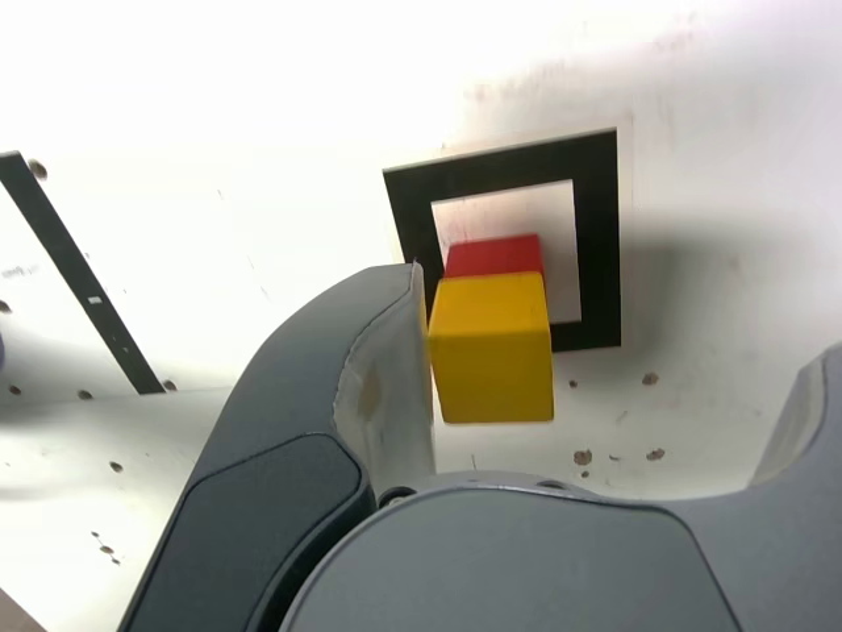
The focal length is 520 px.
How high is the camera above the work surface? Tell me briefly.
The lens's height over the work surface is 22.0 centimeters.

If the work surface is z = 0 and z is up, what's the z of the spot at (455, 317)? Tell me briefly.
The spot at (455, 317) is 6.4 centimeters above the work surface.

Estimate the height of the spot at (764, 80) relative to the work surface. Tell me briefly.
Measured up from the work surface, the spot at (764, 80) is at 0.0 centimeters.

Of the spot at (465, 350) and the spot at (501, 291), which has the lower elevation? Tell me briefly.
The one that's lower is the spot at (501, 291).

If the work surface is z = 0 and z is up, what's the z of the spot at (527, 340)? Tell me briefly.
Relative to the work surface, the height of the spot at (527, 340) is 7.5 centimeters.

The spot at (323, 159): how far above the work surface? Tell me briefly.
Measured up from the work surface, the spot at (323, 159) is at 0.0 centimeters.

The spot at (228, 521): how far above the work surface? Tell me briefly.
Relative to the work surface, the height of the spot at (228, 521) is 18.3 centimeters.

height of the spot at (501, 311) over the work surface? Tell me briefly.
Relative to the work surface, the height of the spot at (501, 311) is 6.2 centimeters.

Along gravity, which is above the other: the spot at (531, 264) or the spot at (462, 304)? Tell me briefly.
Of the spot at (531, 264) and the spot at (462, 304), the spot at (462, 304) is higher.

